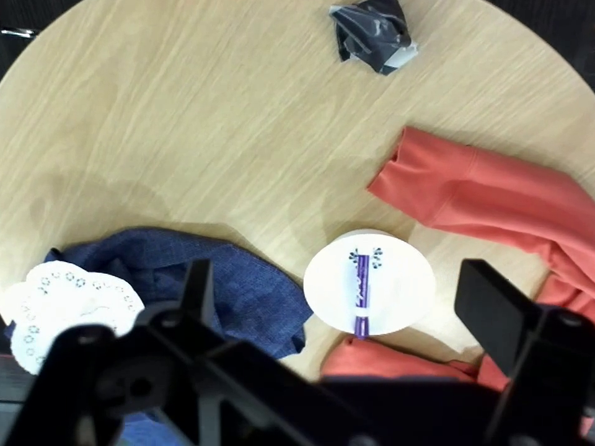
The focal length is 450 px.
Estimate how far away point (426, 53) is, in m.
0.441
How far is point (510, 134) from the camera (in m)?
0.468
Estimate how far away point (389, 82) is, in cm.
46.2
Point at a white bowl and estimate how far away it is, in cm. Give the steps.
Position in the image: (400, 274)
Opposite edges: (304, 273), (434, 290)
Span in the image = sqrt((434 - 304)^2 + (290 - 273)^2) = 131 px
Actual span ≈ 15.0 cm
Depth = focal length * actual span / span in the image = 450 * 15.0 / 131 = 51.5 cm
